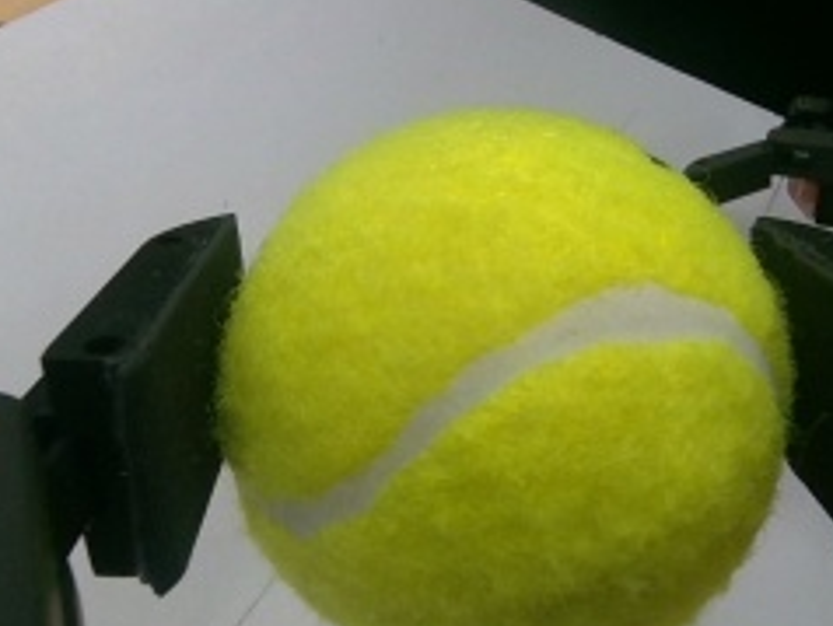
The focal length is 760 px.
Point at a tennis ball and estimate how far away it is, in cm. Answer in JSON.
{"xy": [502, 396], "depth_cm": 7.3}
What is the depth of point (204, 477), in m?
0.097
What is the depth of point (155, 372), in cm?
8.0
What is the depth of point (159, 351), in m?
0.081
